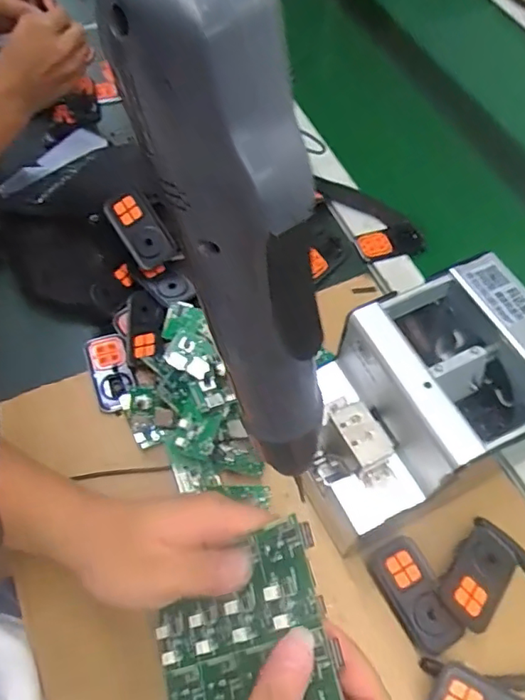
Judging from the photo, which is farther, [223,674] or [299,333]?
[223,674]

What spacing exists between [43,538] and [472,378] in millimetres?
298

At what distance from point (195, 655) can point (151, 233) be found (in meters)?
0.347

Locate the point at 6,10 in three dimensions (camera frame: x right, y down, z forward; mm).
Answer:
(-316, -419, 690)

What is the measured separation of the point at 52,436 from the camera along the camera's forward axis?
0.473 metres

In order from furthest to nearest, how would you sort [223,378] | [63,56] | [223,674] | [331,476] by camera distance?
[63,56] > [223,378] > [331,476] > [223,674]

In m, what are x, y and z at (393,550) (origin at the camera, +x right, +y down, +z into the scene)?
(0.098, 0.149, 0.415)

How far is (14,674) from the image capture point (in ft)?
1.195

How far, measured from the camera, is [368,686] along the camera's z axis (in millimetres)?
263

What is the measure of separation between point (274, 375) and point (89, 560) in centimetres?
19.0

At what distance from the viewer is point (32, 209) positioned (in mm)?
539

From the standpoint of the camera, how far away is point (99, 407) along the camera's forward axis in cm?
49.1

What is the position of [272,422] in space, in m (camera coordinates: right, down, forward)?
(0.003, 0.026, 0.202)

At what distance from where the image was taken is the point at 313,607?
10.82 inches

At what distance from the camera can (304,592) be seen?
0.919 ft

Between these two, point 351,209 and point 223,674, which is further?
point 351,209

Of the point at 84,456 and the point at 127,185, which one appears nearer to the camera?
the point at 84,456

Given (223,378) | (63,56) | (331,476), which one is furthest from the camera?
(63,56)

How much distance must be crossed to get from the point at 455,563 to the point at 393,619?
0.062 meters

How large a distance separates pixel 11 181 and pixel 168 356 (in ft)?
0.905

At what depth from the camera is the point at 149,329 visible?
1.683 feet

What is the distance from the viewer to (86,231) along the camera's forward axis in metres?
0.538

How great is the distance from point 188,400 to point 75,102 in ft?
1.516
